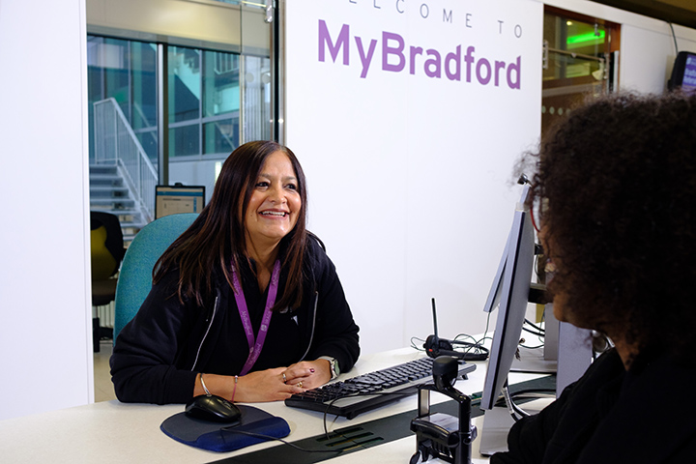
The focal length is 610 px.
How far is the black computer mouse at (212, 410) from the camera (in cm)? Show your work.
Edge pixels: (185, 405), (241, 414)
Physical size ≈ 11.5 cm
Apparent size = √((241 − 185)² + (414 − 405)²) = 57 px
Distance from the camera = focal length × physical size ÷ apparent size = 610 × 11.5 ÷ 57 = 123.1 cm
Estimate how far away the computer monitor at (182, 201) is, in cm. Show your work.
Edge pixels: (154, 202), (205, 198)
Physical size ≈ 34.8 cm
Apparent size = √((205 − 154)² + (202 − 198)²) = 51 px
Distance from the camera = focal length × physical size ÷ apparent size = 610 × 34.8 ÷ 51 = 416.2 cm
